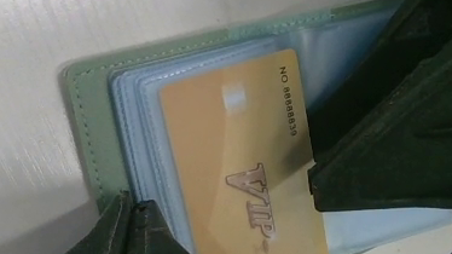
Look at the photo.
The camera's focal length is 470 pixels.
### Does the card sit on the left-hand side of the gripper in this picture?
Options: No | Yes
No

### How far ahead, along the approach direction, is the card from the gripper fingers?
Options: 4.7 cm | 2.7 cm
2.7 cm

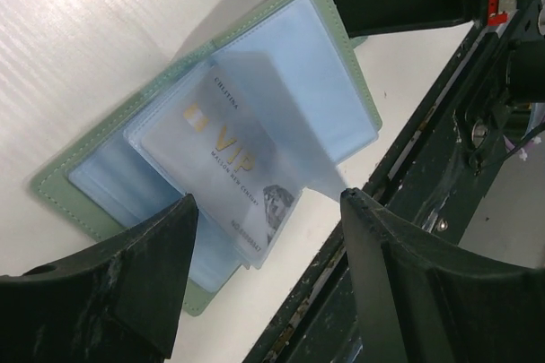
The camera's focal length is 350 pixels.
### Does the green cover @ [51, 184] sit on the left-hand side of the gripper in this picture?
Options: No | Yes
Yes

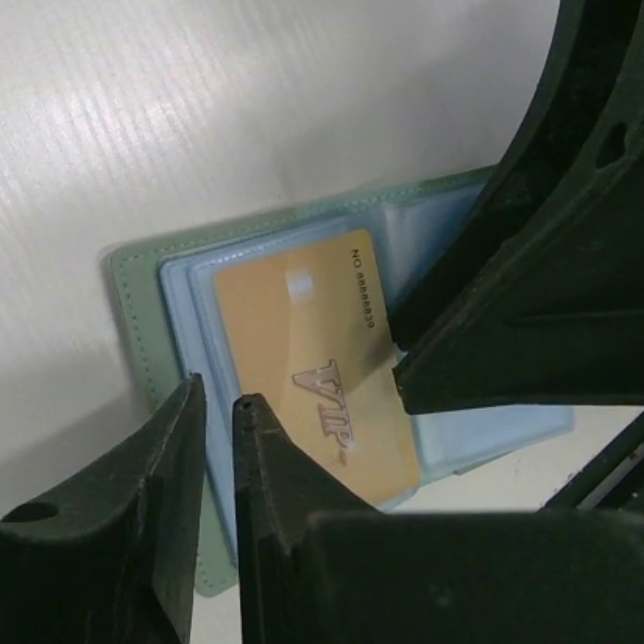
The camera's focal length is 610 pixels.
### Does the card @ [304, 307] sit on the left-hand side of the gripper in this picture?
Options: Yes | No
No

